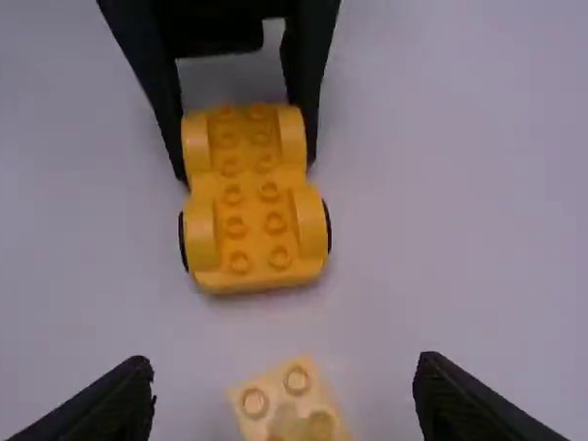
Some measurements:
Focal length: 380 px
From the end effector fingertips to the small yellow block at pixel (288, 418) it is 0.045 meters.
